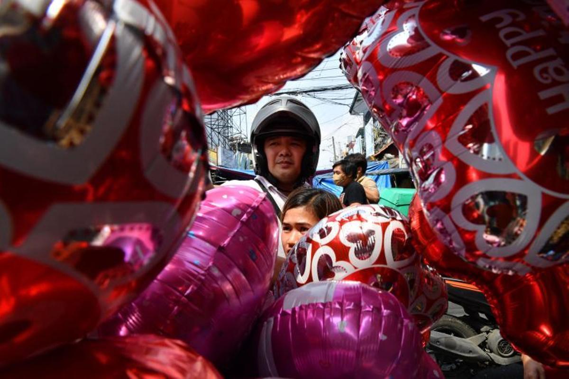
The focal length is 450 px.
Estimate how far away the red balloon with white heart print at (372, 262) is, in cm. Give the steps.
Endpoints: (283, 264), (447, 305)
Actual size: about 39.1 cm
Apparent size = sqrt((447 - 283)^2 + (305 - 264)^2) = 169 px
Depth = focal length * actual size / apparent size = 450 * 39.1 / 169 = 104.1 cm
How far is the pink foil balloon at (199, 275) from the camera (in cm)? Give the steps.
Endpoints: (240, 185), (123, 335)
Actual size: about 30.1 cm
Apparent size = sqrt((240 - 123)^2 + (335 - 185)^2) = 190 px
Depth = focal length * actual size / apparent size = 450 * 30.1 / 190 = 71.3 cm
